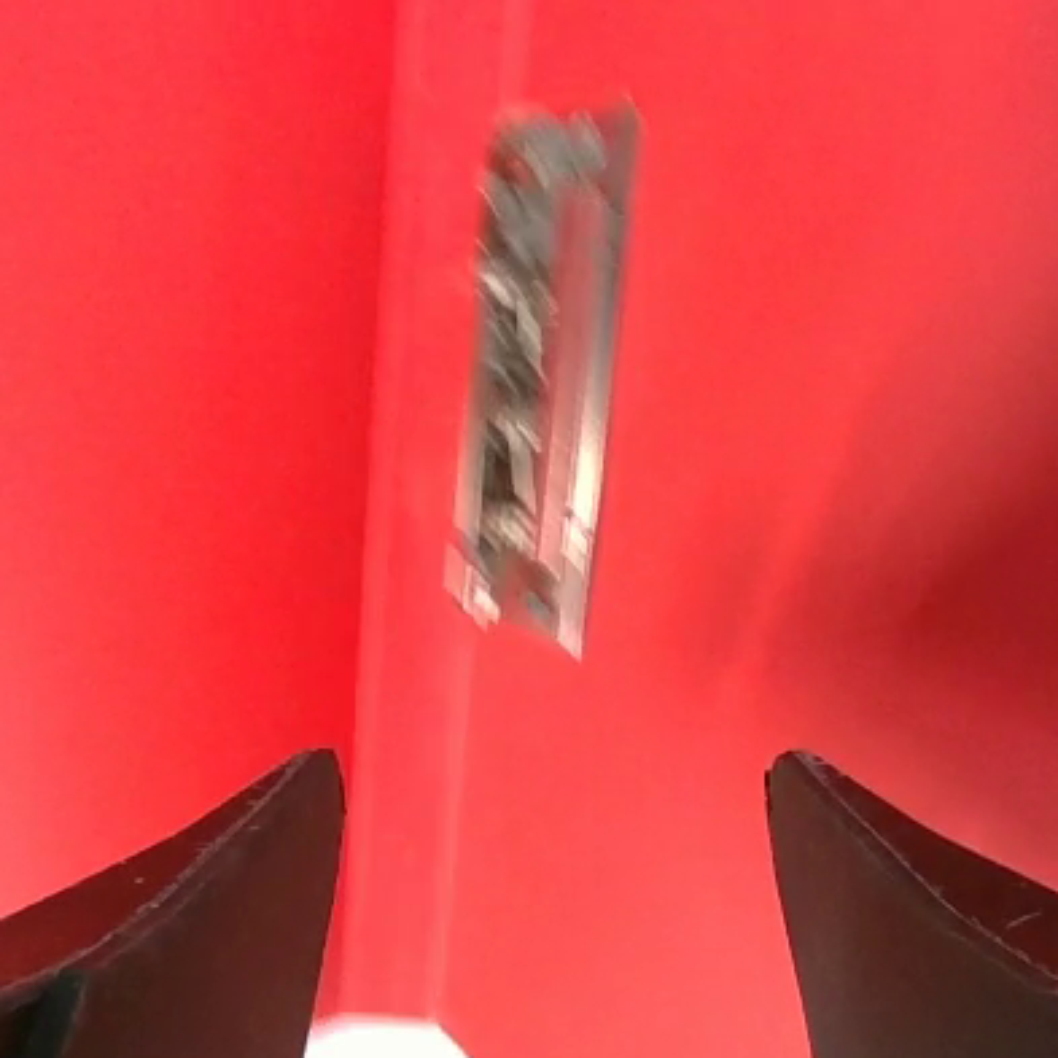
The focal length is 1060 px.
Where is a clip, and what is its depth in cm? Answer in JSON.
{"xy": [545, 378], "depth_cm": 19.7}
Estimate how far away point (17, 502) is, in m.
0.195
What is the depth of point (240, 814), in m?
0.115
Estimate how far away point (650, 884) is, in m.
0.196
